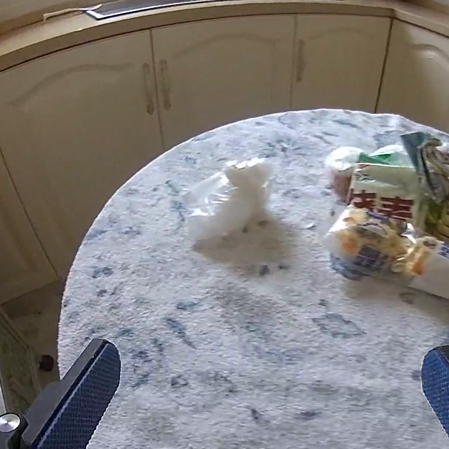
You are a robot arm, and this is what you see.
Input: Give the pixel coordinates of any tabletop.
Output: column 326, row 418
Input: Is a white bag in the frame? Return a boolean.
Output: true
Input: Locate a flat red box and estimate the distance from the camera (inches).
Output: I can't see the flat red box here.
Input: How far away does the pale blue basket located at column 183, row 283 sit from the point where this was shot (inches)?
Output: I don't see any pale blue basket in this image.
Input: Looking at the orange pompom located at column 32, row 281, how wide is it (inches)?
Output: The camera can't see the orange pompom from here.
